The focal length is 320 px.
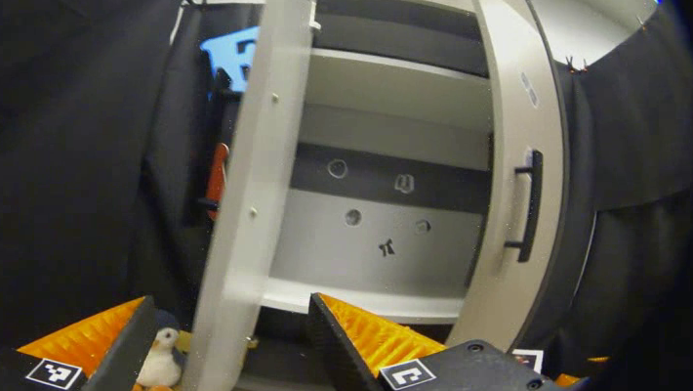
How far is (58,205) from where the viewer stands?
53.0 centimetres

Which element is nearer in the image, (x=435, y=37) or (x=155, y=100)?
(x=435, y=37)

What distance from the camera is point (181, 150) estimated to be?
2.882ft

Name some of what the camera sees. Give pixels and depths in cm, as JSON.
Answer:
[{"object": "toy penguin", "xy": [161, 362], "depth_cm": 47.6}, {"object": "small grey-and-white cabinet", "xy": [393, 129], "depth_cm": 69.0}]

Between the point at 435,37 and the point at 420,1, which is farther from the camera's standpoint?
the point at 435,37

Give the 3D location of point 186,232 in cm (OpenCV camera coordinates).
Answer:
(-48.8, 14.1, 87.7)

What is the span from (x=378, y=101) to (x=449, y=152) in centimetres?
22.3

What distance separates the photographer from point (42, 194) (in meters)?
0.476

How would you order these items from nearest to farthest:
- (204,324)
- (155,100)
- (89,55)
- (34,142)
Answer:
(204,324), (34,142), (89,55), (155,100)

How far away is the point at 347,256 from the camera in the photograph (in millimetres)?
689

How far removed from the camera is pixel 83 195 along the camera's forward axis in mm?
611

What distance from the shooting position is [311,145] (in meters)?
0.668

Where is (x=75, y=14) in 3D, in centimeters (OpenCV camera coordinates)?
(-64.4, -53.5, 43.6)

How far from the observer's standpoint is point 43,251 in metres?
0.490

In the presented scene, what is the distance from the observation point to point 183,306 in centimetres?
88.1

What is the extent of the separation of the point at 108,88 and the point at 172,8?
50.6 centimetres

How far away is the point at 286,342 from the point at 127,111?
861mm

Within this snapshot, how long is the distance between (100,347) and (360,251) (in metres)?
0.630
